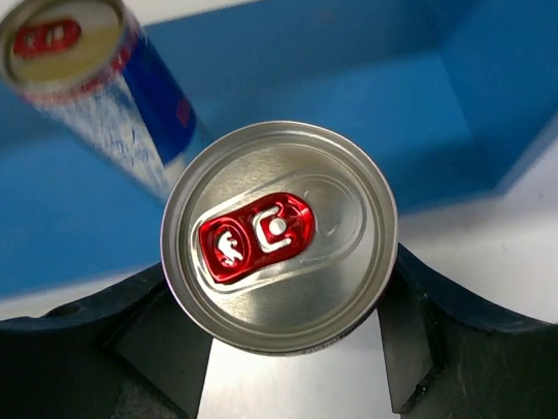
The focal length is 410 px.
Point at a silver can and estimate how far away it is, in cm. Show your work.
Pixel: (280, 228)
Edges: (161, 238), (396, 238)
Apparent span = 396 - 161 = 235 px
Real span ≈ 5.2 cm
Depth = focal length * real span / apparent span = 410 * 5.2 / 235 = 9.1 cm
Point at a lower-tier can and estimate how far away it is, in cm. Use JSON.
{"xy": [71, 49], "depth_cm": 14.1}
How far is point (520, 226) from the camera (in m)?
0.245
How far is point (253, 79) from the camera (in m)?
0.291
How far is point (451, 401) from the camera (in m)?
0.064
